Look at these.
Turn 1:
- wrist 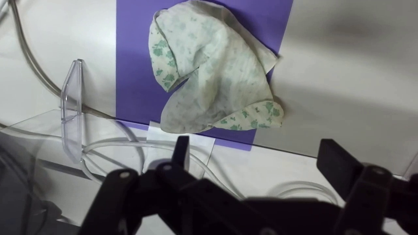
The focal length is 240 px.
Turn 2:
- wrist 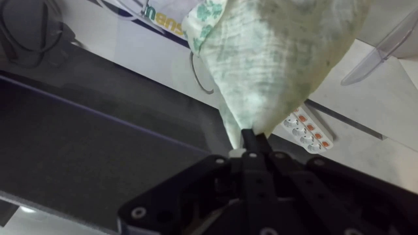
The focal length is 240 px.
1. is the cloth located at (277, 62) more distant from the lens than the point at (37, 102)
nope
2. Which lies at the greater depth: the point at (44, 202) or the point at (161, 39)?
The point at (161, 39), it's more distant.
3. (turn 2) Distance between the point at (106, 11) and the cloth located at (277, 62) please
Estimated: 54 cm.
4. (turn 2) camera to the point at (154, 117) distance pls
The depth is 66 cm.
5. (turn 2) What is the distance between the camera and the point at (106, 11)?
Its depth is about 57 cm.
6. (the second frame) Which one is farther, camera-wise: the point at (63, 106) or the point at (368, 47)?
Farther: the point at (63, 106)
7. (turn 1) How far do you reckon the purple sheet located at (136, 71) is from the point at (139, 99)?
Best guess: 5 cm.
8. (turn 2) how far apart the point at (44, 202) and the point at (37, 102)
Around 24 cm, point to point.
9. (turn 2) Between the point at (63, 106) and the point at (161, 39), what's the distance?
Estimated: 29 cm.
